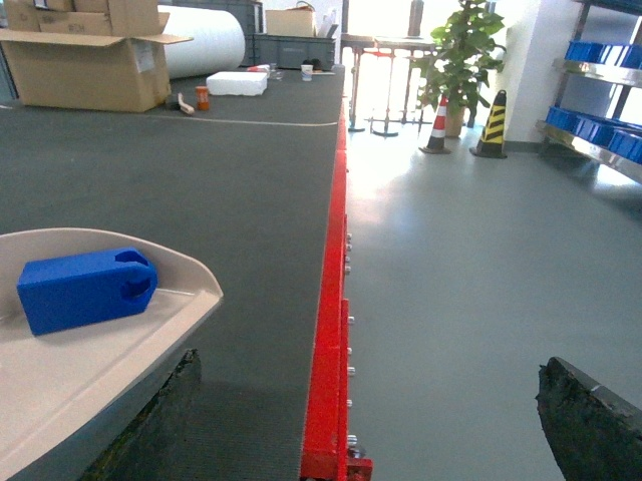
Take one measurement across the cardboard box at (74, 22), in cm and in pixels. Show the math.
True span ~ 24.6 cm
Edges: (39, 21), (111, 24)
Span in the image = sqrt((111 - 39)**2 + (24 - 21)**2) = 72 px
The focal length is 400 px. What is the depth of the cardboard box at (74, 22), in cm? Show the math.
Distance = focal length * true span / span in the image = 400 * 24.6 / 72 = 136.7 cm
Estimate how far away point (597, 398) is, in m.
0.08
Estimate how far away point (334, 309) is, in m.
0.52
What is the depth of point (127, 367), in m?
0.27
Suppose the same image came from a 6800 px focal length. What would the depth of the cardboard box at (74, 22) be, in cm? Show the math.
Distance = focal length * true span / span in the image = 6800 * 24.6 / 72 = 2323.3 cm
